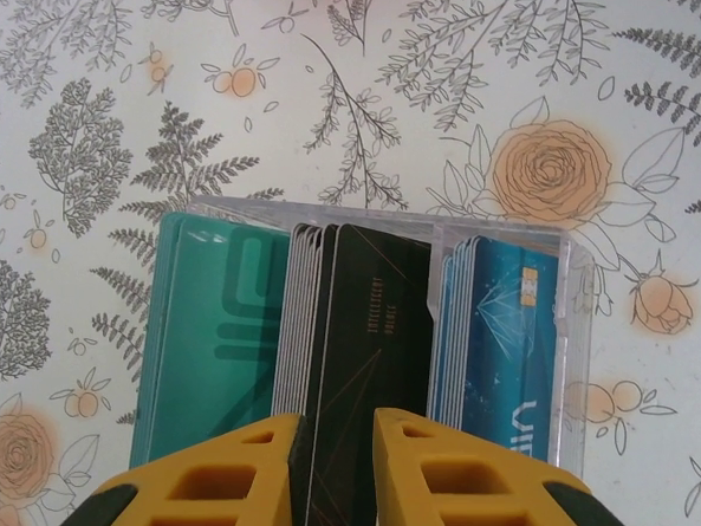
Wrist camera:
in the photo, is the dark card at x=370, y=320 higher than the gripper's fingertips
Yes.
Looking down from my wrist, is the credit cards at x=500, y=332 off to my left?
no
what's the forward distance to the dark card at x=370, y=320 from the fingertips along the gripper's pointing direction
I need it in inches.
1.4 in along the approach axis.
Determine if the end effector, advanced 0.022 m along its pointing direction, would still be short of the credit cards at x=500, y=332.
yes
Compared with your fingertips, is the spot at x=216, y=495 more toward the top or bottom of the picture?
The spot at x=216, y=495 is closer to the bottom edge than the fingertips.
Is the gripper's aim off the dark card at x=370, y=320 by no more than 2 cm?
yes
